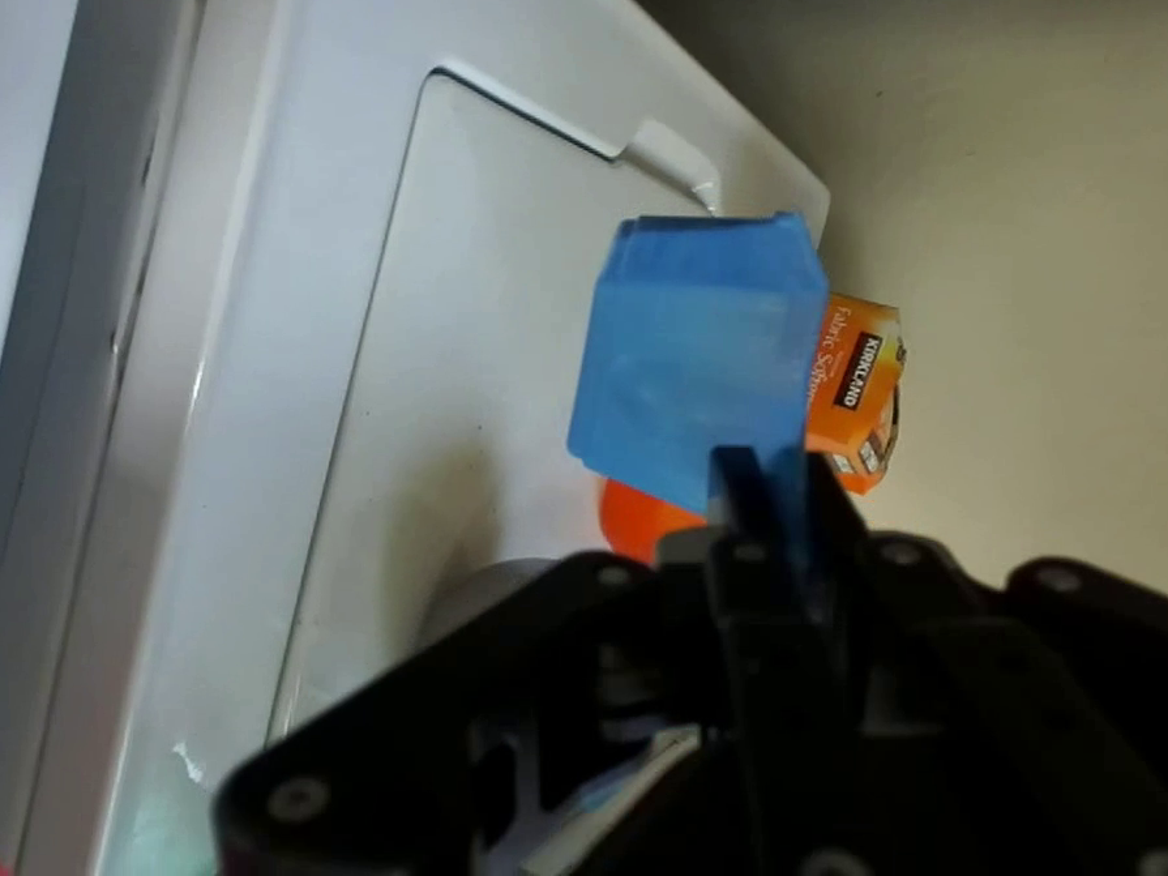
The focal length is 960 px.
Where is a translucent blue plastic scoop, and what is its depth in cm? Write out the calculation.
Position in the image: (706, 342)
Edges: (673, 504), (724, 219)
Size in pixels = sqrt((724 - 673)**2 + (504 - 219)**2) = 290 px
Real size ~ 5.4 cm
Depth = focal length * real size / size in pixels = 960 * 5.4 / 290 = 17.9 cm
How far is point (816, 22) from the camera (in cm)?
97.0
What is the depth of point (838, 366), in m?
0.666
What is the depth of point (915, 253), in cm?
92.8
